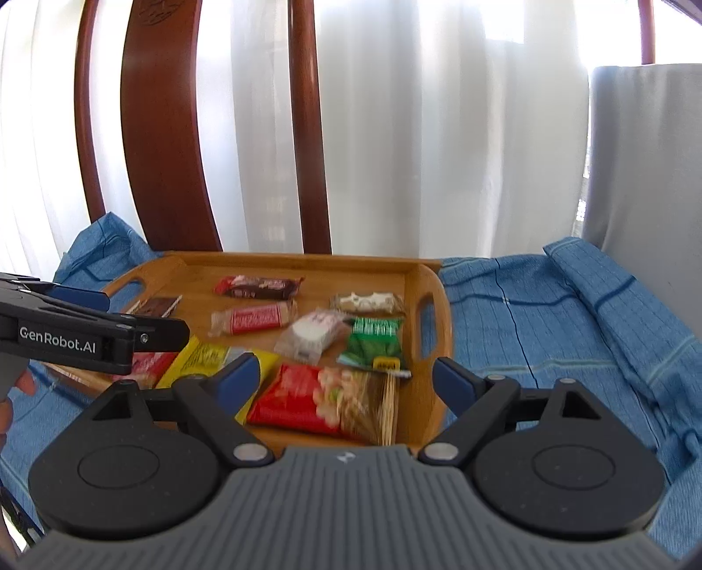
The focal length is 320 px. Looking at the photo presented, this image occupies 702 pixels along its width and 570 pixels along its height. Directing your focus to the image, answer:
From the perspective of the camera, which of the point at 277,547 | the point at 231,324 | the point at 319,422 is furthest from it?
the point at 231,324

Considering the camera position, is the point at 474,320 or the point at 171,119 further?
the point at 171,119

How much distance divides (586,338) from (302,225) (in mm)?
339

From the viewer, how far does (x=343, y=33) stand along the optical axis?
13.09 inches

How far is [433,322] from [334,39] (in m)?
0.364

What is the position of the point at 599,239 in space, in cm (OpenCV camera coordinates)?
(35.1, -5.5, 35.0)

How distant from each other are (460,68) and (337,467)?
19.81 inches

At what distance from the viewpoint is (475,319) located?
29.2cm

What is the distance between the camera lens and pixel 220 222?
0.442 metres

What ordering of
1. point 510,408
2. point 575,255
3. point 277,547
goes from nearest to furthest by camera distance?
point 277,547 < point 510,408 < point 575,255

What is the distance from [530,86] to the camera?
331 mm

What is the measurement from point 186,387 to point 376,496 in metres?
0.059

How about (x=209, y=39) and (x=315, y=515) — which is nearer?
(x=315, y=515)

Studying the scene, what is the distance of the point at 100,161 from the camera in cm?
41.6

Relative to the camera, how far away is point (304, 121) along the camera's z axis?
1.068ft

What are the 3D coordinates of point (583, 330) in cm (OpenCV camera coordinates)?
(23.5, 5.1, 25.8)

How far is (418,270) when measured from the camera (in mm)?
349

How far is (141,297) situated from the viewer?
1.095 ft

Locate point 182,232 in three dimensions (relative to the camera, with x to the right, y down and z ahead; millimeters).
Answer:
(-224, -64, 408)

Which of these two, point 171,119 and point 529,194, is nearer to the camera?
point 171,119

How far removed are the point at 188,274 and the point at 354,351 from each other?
27.1 centimetres

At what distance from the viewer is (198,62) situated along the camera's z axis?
30.5cm

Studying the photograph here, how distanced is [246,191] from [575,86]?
1.558ft
